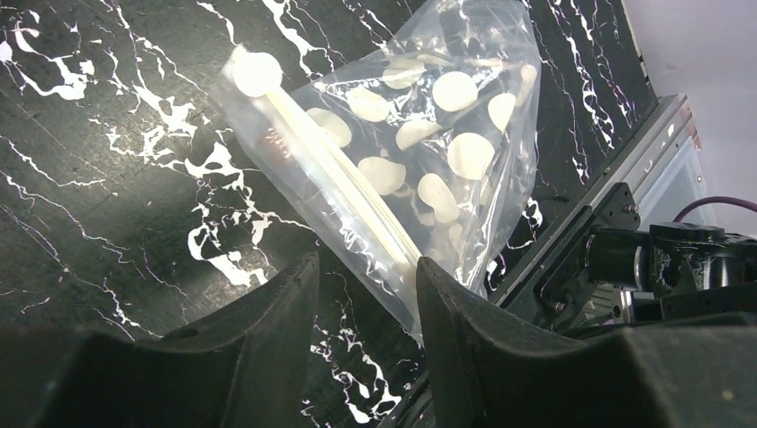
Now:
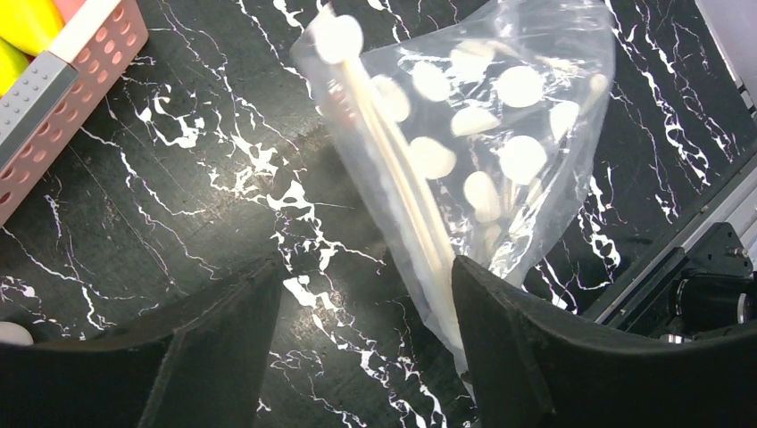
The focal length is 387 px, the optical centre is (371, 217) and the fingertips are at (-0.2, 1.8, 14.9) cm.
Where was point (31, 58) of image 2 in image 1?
out of view
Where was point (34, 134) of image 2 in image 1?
out of view
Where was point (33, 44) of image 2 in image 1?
out of view
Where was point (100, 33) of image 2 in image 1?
out of view
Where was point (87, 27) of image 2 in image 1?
out of view
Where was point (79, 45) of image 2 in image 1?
out of view
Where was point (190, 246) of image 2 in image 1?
[88, 224]
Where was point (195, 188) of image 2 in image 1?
[88, 152]
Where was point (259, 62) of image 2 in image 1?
out of view
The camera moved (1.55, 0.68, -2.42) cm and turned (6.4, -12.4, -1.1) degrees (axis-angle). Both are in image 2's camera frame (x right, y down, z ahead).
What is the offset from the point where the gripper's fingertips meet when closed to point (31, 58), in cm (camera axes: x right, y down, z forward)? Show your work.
Match in image 1: out of view, so can't triangulate
Estimated depth ~ 19.8 cm
Right of the camera ~ -17.7 cm
Down from the camera ~ -8.3 cm
From the fingertips = (right, down, depth) - fingertips = (-17.7, -8.3, 19.8) - (-0.2, 1.8, 14.9) = (-17.5, -10.1, 4.9) cm
Would the fingertips close on that exact spot? no
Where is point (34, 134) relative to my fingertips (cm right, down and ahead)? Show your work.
Match in image 1: out of view, so can't triangulate
Estimated depth ~ 19.0 cm
Right of the camera ~ -16.8 cm
Down from the camera ~ -4.2 cm
From the fingertips = (right, down, depth) - fingertips = (-16.8, -4.2, 19.0) - (-0.2, 1.8, 14.9) = (-16.6, -6.0, 4.1) cm
Would the fingertips close on that exact spot? no
